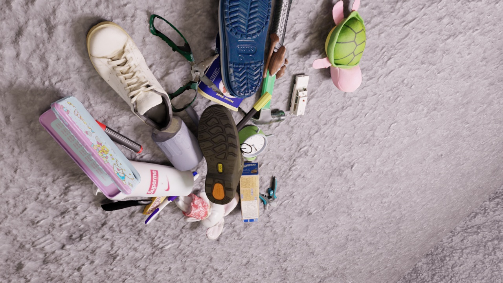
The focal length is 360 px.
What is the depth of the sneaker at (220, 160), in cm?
86.1
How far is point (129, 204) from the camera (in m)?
0.830
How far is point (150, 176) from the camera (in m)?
0.794
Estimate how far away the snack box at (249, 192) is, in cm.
106.3
